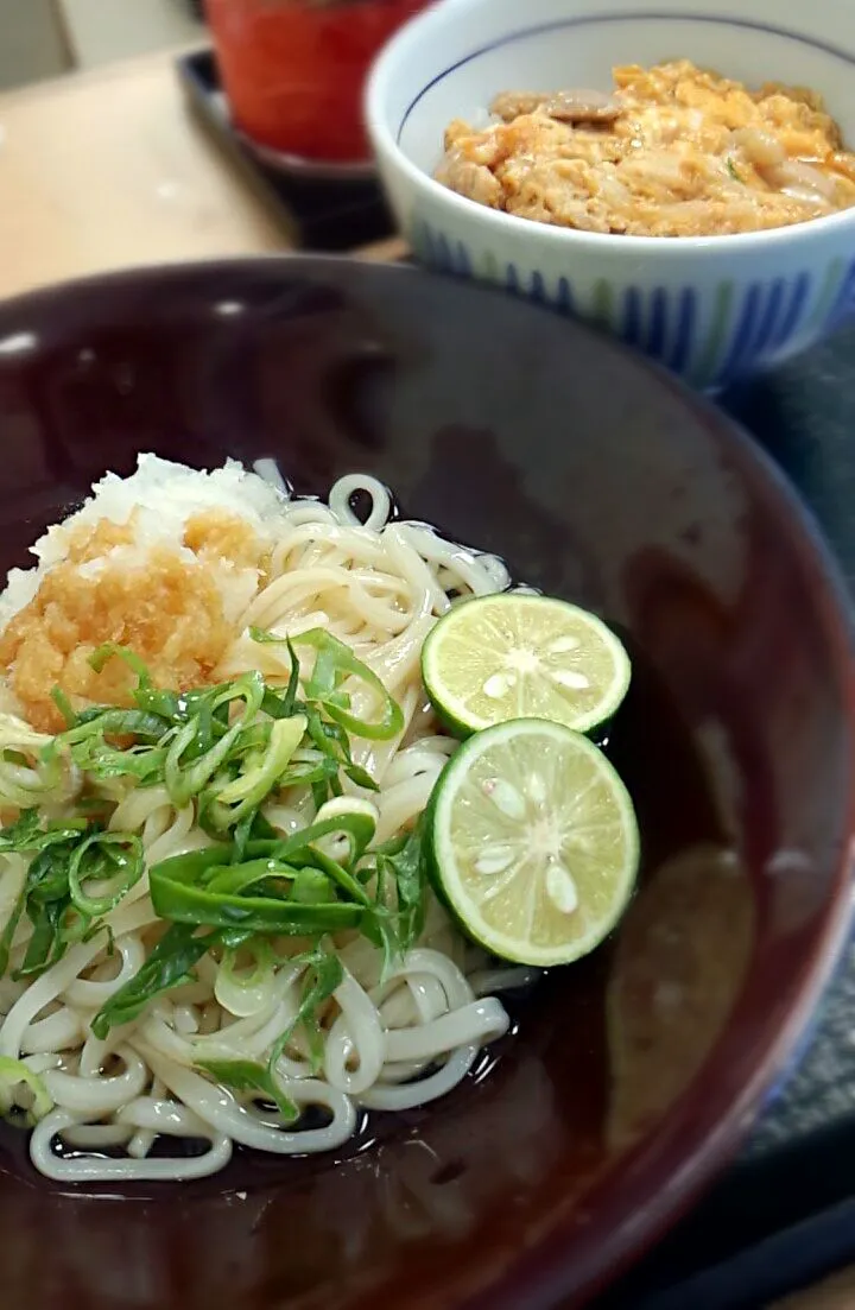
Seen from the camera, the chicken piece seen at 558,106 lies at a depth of 45.9 centimeters.
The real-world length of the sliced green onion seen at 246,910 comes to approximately 4.1 centimeters.
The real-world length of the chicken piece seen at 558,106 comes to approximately 3.3 centimeters.
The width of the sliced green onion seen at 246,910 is 1.2 centimeters.
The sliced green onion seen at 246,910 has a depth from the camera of 35.9 centimeters.
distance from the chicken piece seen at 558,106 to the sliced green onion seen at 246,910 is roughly 22.6 centimeters
